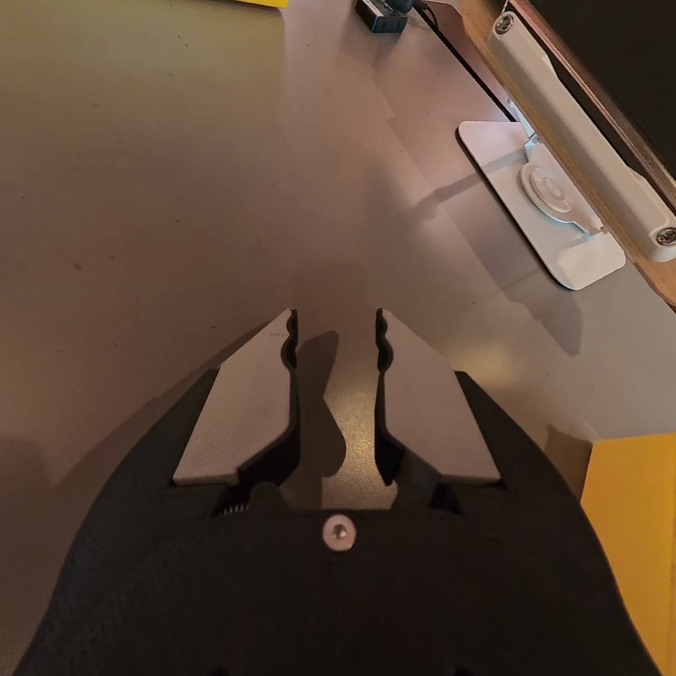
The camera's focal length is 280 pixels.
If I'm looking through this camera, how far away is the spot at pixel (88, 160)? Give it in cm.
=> about 16.1 cm
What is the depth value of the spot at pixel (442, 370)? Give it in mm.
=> about 94 mm
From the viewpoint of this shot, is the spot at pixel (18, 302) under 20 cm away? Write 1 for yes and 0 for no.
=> 1
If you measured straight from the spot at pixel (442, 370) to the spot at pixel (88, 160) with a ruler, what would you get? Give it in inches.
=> about 8.6 in
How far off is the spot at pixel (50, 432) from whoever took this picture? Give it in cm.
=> about 11.6 cm
